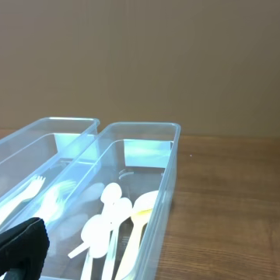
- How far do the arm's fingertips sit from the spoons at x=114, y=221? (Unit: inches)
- 11.1 inches
